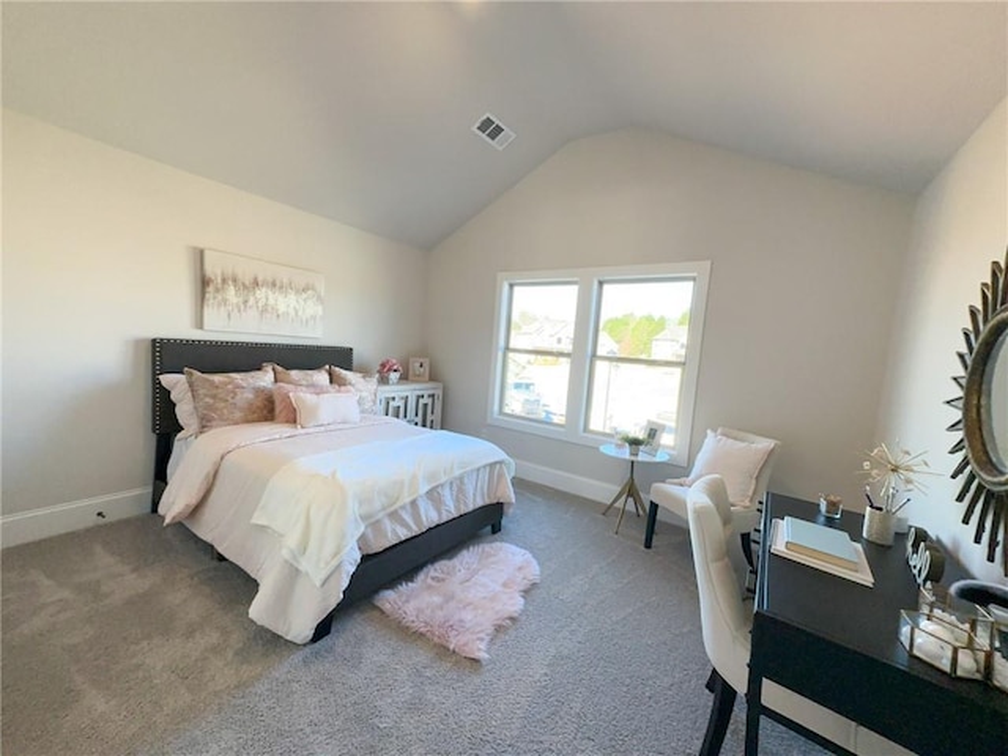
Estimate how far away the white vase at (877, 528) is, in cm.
153.2
